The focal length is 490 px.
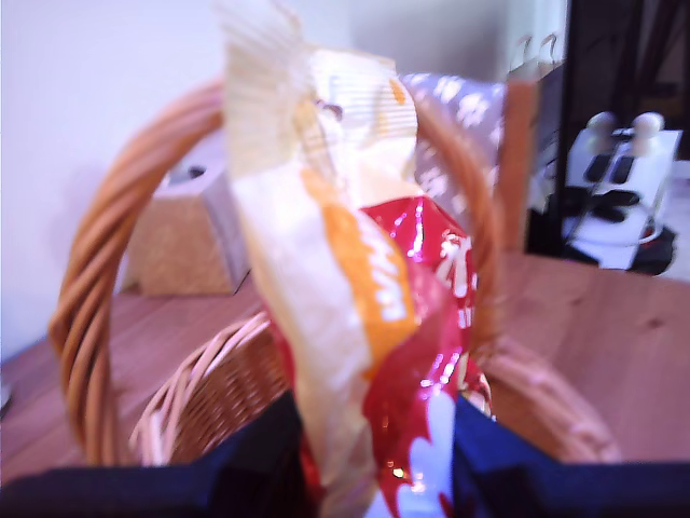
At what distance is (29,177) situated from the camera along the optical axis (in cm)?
46.4

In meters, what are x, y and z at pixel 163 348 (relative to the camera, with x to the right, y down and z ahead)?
(-0.180, 0.079, 0.466)

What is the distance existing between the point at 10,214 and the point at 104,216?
416 mm

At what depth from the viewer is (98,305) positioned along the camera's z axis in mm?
134

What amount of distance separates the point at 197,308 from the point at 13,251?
7.01 inches

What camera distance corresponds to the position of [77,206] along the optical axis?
0.502 meters

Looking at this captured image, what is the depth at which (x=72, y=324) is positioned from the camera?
134 mm

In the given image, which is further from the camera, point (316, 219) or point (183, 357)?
point (183, 357)

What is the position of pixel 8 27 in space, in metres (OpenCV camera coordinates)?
(-0.297, -0.204, 0.417)

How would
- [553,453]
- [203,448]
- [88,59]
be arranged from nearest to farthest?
[553,453] < [203,448] < [88,59]

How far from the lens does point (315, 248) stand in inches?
2.79

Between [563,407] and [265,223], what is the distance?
0.168 m

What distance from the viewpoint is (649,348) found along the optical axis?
1.239 feet

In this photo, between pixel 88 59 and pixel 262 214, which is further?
pixel 88 59

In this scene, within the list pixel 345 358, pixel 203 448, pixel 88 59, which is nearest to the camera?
pixel 345 358

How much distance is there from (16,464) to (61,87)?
0.333 m

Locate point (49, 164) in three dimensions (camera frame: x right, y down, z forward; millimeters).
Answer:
(-293, -97, 474)

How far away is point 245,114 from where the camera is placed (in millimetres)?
74

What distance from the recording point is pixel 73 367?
13.7cm

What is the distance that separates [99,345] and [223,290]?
0.393 m

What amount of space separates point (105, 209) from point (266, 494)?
3.68 inches

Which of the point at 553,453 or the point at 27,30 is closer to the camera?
the point at 553,453

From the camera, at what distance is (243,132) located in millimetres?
73
